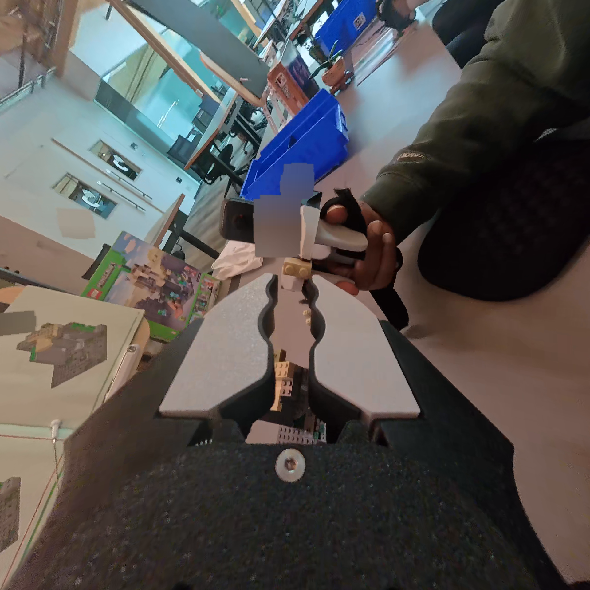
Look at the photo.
Q: How far into the scene is the point at <382, 367>, counting from the camera?
A: Around 3.0in.
Q: Which is the more distant of the point at <228, 266> and the point at <217, 374>?
A: My answer is the point at <228, 266>.
Q: Check whether the point at <107, 183> lies at a greater depth than the point at <47, 514>. Write 1 for yes and 0 for no.
A: 1
Q: how far away is the point at <450, 427> from the camera in this shot
A: Close to 2.4in.
Q: What's the camera's distance to the point at <11, 234>?
A: 140.8in from the camera.
Q: The point at <228, 266> to the point at <11, 234>, how far?
A: About 193.8in.
